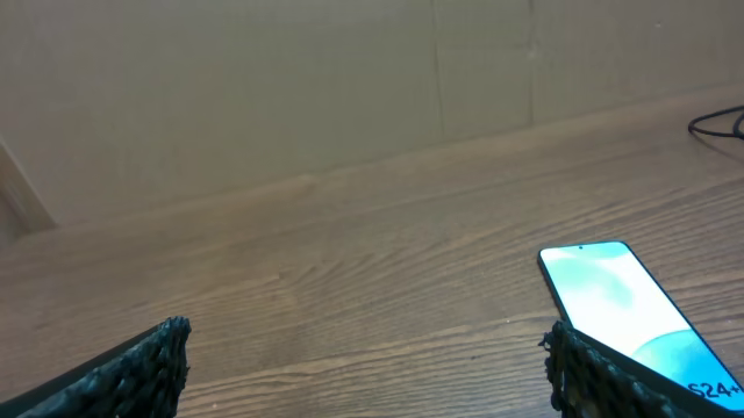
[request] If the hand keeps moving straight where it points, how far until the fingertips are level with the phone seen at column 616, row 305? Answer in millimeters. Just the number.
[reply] 148
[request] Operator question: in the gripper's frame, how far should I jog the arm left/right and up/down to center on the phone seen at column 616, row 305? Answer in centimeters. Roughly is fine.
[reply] right 18, down 11
